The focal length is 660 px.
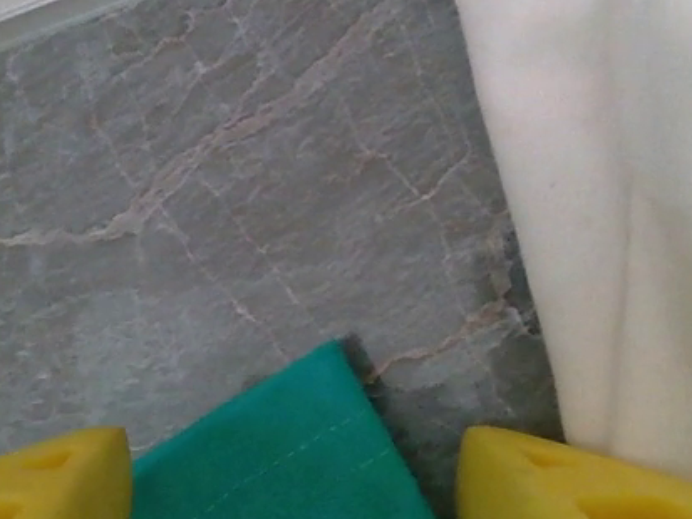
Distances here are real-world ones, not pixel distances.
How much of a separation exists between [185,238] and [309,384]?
33 mm

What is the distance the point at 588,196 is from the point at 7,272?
0.105 m

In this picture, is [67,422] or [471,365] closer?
[471,365]

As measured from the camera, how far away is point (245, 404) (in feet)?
0.341

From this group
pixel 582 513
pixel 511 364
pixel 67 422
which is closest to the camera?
pixel 582 513

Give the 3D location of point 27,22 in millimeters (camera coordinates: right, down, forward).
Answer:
(-68, -51, 132)

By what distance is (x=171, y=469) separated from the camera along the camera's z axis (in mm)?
107

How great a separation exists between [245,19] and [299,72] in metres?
0.015

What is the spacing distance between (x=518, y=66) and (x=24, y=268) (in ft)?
0.316

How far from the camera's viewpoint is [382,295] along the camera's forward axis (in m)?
0.101

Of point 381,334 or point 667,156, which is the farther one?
point 381,334

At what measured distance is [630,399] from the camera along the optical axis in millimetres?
80

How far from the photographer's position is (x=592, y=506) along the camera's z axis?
7.4 cm

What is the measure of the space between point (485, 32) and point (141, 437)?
0.086m

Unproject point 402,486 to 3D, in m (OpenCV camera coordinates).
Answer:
(0.008, 0.032, 0.097)

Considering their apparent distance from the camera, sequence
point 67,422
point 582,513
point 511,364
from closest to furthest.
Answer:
point 582,513 < point 511,364 < point 67,422

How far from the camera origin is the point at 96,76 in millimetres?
119

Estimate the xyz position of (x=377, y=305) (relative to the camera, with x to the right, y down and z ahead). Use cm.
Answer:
(0.5, 0.7, 10.1)

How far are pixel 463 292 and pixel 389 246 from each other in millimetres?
13

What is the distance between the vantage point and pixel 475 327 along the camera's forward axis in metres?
0.097

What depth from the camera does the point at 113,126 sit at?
0.385 ft

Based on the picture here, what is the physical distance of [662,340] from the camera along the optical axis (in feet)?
0.255

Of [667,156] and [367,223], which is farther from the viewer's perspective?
[367,223]
